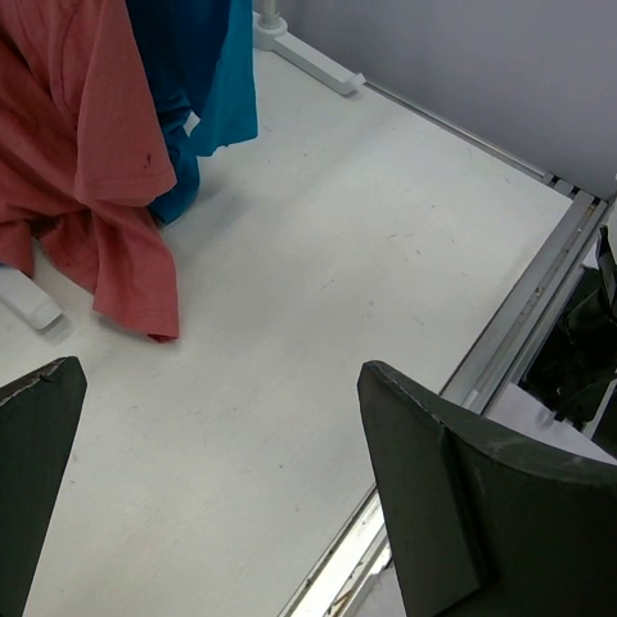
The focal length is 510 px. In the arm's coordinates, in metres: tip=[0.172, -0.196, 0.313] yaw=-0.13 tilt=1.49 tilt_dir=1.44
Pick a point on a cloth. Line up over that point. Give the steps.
Cloth: pixel (22, 99)
Spot straight below the gripper: (193, 552)
Gap right in the picture ≈ -0.189 m
Gap up in the picture ≈ 0.367 m
Picture right, in the arm's axes = (cos(yaw), sin(yaw)) = (cos(-0.13), sin(-0.13)) = (0.992, -0.130)
Picture up, in the arm's axes = (-sin(yaw), cos(yaw)) = (0.130, 0.992)
Move = gap right × picture right + gap up × picture up = -0.189 × (0.992, -0.130) + 0.367 × (0.130, 0.992) = (-0.140, 0.389) m
Goal = tip + move = (0.172, -0.196) + (-0.140, 0.389) = (0.032, 0.193) m
Distance to move = √((-0.140)² + 0.389²) = 0.413 m
Lined up to begin with (within 0.02 m)? 0.413 ≥ 0.02, so no
